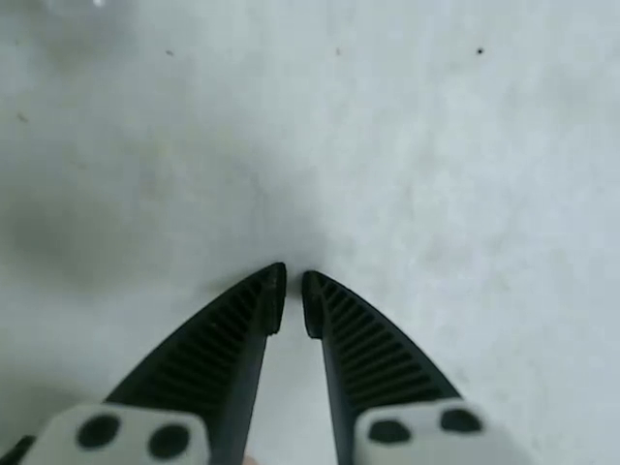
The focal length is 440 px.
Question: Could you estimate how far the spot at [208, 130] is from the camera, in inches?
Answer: Approx. 5.1 in

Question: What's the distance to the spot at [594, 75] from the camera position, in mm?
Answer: Approx. 132 mm

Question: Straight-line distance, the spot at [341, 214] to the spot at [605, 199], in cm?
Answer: Approx. 8.8 cm

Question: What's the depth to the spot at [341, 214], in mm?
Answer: Approx. 140 mm

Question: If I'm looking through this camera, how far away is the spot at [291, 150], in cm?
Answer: Approx. 13.2 cm

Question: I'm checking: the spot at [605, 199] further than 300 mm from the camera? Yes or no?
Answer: No

